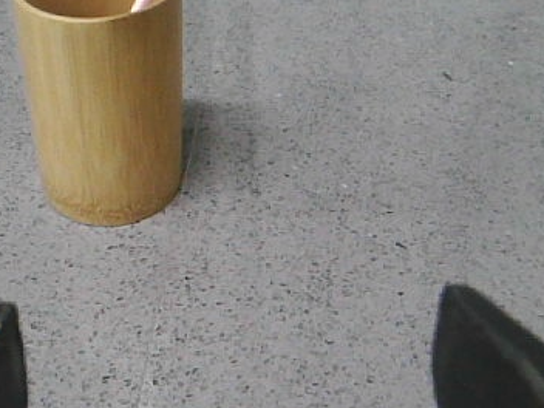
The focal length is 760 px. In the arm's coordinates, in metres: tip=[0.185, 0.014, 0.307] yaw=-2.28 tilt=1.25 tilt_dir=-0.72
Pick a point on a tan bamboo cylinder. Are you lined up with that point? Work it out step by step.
Tan bamboo cylinder: at (99, 64)
Where the gripper would land if lowered straight down: below the image
Gap right in the image ≈ -0.058 m
Gap up in the image ≈ 0.215 m
Image right, in the arm's axes = (cos(yaw), sin(yaw)) = (cos(-2.28), sin(-2.28)) = (-0.651, -0.759)
Image up, in the arm's axes = (-sin(yaw), cos(yaw)) = (0.759, -0.651)
Move = gap right * image right + gap up * image up = -0.058 * (-0.651, -0.759) + 0.215 * (0.759, -0.651) = (0.201, -0.096) m
Target = tip + move = (0.185, 0.014) + (0.201, -0.096) = (0.386, -0.082) m
Distance to move = sqrt(0.201^2 + (-0.096)^2) = 0.223 m
Lined up (within 0.02 m)? 0.223 >= 0.02, so no
